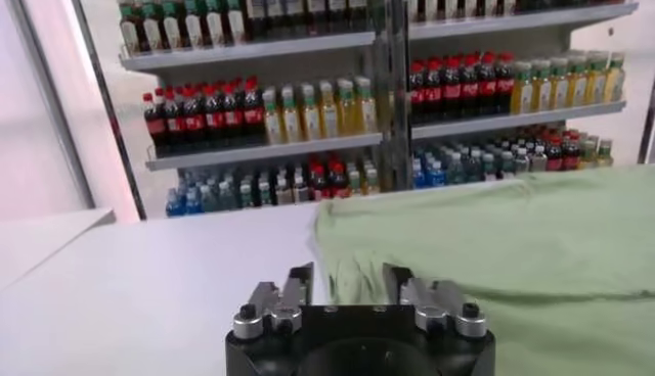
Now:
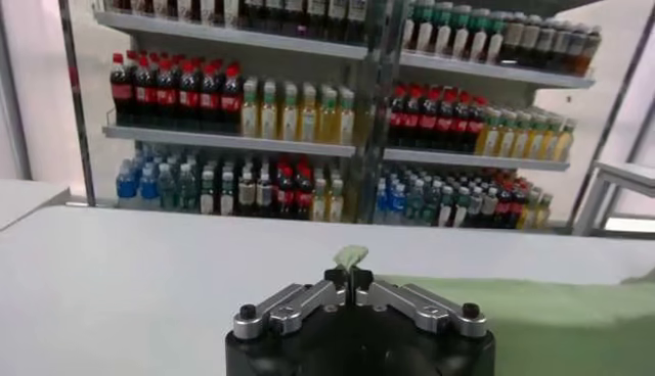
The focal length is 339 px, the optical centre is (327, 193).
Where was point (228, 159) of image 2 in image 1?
[263, 170]
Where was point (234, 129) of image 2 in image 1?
[262, 139]
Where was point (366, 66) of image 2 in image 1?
[378, 50]
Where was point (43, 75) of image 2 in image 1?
[94, 129]
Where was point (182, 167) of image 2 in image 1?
[221, 185]
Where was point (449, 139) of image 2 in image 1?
[479, 104]
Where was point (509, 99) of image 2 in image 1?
[540, 49]
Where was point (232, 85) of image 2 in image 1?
[252, 98]
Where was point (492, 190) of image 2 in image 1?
[539, 148]
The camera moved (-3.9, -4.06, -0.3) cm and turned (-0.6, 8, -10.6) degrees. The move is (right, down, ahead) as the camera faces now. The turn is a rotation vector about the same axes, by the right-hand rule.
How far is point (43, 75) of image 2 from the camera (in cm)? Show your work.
Same point in image 1: (94, 129)
Lens distortion: small
Corrected for the turn = (94, 129) rotated by (0.6, -8, 10.6) degrees = (35, 66)
Parallax in y = 66 - 75 = -9 px, too small to triangulate
Depth by eye ≈ 166.7 cm
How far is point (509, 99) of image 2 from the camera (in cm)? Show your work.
Same point in image 1: (540, 49)
Lens distortion: small
Corrected for the turn = (540, 49) rotated by (0.6, -8, 10.6) degrees = (501, 91)
Parallax in x = 501 - 509 = -8 px, too small to triangulate
Depth by eye ≈ 170.8 cm
